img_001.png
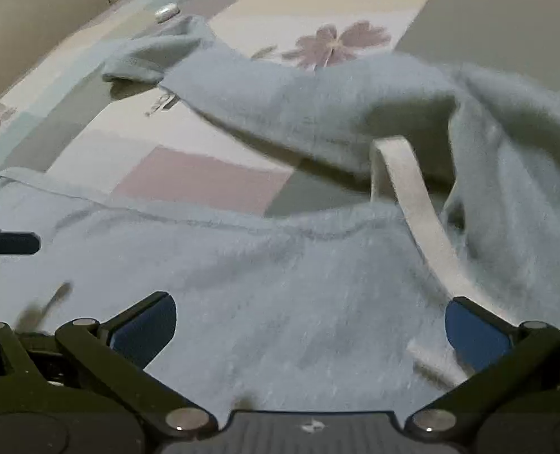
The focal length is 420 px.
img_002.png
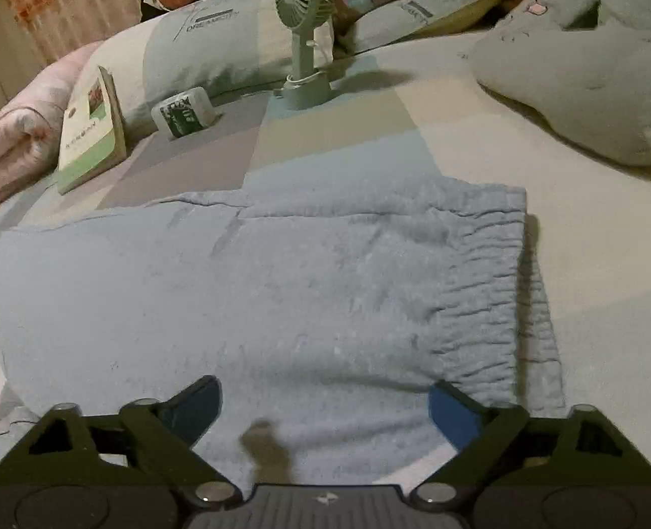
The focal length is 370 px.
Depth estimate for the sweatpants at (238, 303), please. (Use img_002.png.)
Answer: 221 mm
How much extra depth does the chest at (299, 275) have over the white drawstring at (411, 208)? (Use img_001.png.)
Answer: 31 mm
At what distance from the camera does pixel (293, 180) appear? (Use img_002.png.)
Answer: 315 mm
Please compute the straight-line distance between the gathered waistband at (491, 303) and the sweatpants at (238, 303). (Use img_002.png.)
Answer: 143 mm
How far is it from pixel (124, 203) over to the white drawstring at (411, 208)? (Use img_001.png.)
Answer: 241 mm
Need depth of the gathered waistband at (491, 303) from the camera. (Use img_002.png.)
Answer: 145 mm
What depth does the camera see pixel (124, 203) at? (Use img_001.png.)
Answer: 332 mm
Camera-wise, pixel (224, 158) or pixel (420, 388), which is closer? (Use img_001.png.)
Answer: pixel (420, 388)
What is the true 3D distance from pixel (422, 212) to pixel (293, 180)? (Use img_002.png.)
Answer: 140 mm
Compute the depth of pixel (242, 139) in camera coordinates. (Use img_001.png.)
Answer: 329 mm
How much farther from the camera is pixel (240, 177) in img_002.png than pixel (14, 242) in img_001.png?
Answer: 99 mm
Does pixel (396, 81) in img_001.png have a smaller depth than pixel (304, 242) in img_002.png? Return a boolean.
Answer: true
